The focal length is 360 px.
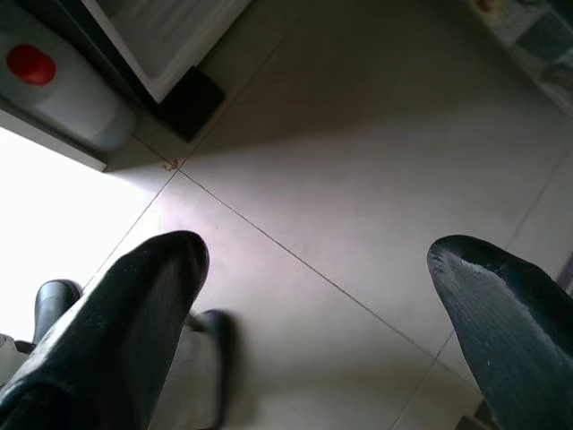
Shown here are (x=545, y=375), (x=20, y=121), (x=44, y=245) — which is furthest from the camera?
(x=44, y=245)

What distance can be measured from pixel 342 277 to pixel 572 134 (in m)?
0.625

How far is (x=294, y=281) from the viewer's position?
0.641 metres

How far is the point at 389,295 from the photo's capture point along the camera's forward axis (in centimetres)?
65.2

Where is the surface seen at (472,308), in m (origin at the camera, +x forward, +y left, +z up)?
(0.081, -0.041, -0.022)

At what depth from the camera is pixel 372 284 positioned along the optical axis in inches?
25.62

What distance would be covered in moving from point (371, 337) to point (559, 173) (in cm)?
54.1

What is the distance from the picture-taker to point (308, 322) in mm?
636

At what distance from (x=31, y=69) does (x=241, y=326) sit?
0.479 metres

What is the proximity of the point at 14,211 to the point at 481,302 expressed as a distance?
2.461ft

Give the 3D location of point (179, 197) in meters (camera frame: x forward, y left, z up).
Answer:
(0.644, 0.192, 0.026)

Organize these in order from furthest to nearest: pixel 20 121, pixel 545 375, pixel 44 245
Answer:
pixel 44 245, pixel 20 121, pixel 545 375

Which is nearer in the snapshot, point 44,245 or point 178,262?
point 178,262

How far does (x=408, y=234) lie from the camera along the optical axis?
2.205 ft

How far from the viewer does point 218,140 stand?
0.654m

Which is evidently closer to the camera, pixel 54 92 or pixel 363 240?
pixel 54 92

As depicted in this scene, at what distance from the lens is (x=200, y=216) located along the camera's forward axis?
0.645 meters

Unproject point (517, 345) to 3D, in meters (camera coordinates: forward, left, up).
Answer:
(0.066, -0.042, -0.024)

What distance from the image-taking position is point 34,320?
609mm

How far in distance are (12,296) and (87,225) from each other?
170mm

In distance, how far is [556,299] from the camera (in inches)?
2.52

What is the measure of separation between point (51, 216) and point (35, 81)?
10.59 inches
